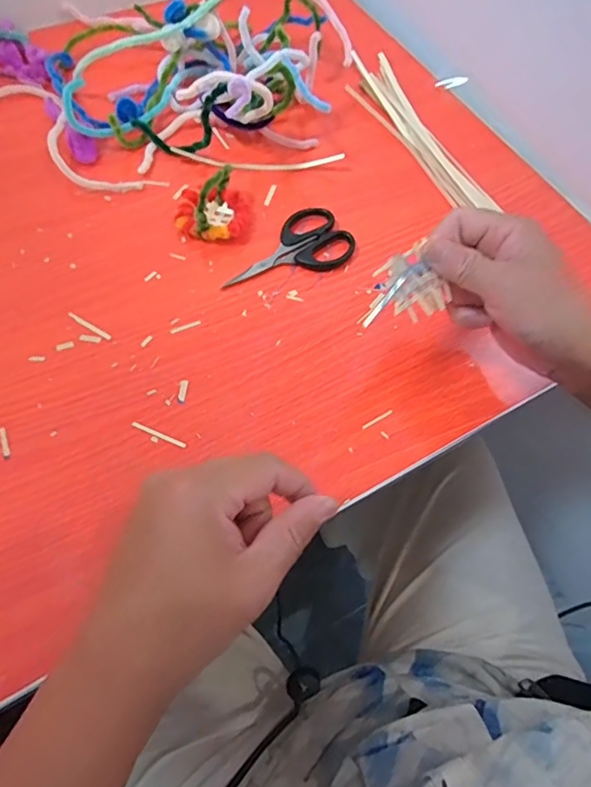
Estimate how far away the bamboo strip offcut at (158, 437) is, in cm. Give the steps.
Opposite edges: (131, 424), (186, 447)
Physical size ≈ 4.0 cm
Apparent size = sqrt((186 - 131)^2 + (447 - 424)^2) = 60 px
Focal length ≈ 510 px
Distance from the camera = focal length * physical size / apparent size = 510 * 4.0 / 60 = 34.0 cm
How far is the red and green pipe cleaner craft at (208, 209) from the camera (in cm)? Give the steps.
Opposite edges: (175, 216), (251, 216)
Physical size ≈ 6.2 cm
Apparent size = 251 - 175 = 76 px
Distance from the camera = focal length * physical size / apparent size = 510 * 6.2 / 76 = 41.6 cm
